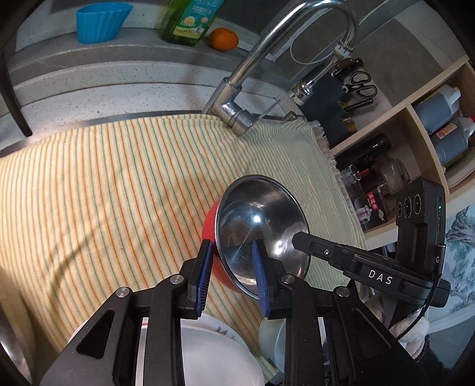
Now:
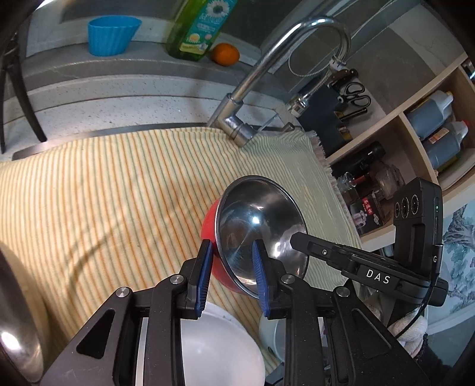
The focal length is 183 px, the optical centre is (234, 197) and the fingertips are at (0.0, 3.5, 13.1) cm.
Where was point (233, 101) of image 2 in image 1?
[231, 85]
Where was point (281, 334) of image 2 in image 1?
[282, 342]
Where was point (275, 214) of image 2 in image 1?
[276, 213]
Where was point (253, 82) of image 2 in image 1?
[252, 66]
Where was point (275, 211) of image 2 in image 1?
[277, 210]
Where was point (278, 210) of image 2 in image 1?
[280, 209]
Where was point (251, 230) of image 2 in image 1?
[252, 229]
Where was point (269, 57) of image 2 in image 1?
[269, 39]
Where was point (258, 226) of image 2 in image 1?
[259, 226]
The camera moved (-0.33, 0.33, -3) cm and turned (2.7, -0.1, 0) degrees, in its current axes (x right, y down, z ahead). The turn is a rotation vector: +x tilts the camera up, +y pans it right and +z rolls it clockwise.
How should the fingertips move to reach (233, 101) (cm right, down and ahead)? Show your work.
In image 1: (231, 85)
Lens distortion: too large to triangulate
Depth by eye ≈ 28.4 cm
Right of the camera ≈ -0.1 cm
Down from the camera ≈ -16.5 cm
Offset = (right, down, depth) − fingertips = (-0.1, -16.5, 28.4) − (0.0, 3.5, 13.1) = (-0.1, -20.0, 15.3) cm
Between the fingers? no
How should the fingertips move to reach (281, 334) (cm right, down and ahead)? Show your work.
In image 1: (282, 342)
Lens distortion: too large to triangulate
Depth by eye ≈ 18.1 cm
Right of the camera ≈ 6.1 cm
Down from the camera ≈ 17.8 cm
Offset = (right, down, depth) − fingertips = (6.1, 17.8, 18.1) − (0.0, 3.5, 13.1) = (6.1, 14.3, 5.0) cm
Between the fingers? no
